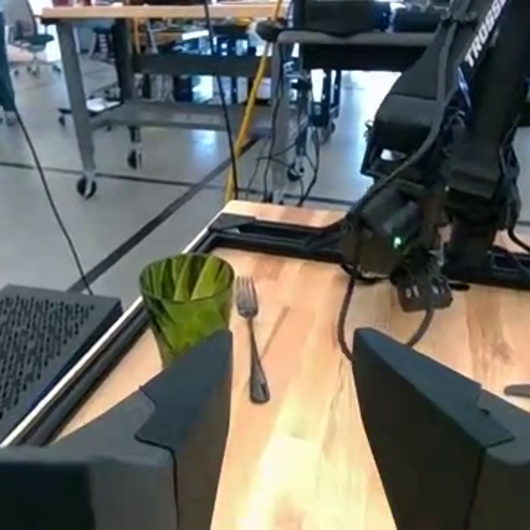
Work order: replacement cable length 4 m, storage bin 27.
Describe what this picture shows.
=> A gripper's two dark jaws reach over a light wooden table holding a green cup and a fork, with a black robot arm to the right and a workshop area behind.
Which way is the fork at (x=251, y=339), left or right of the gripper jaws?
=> left
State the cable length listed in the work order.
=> The listed cable length is 4 m.
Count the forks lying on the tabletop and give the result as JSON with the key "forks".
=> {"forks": 1}
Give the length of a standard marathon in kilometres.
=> About 42.2 kilometres
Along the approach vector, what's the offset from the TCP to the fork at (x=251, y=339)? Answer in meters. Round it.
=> 0.39
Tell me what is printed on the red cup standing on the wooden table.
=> The cup on the table is green, not red, and it has no visible print, just a swirling textured pattern.
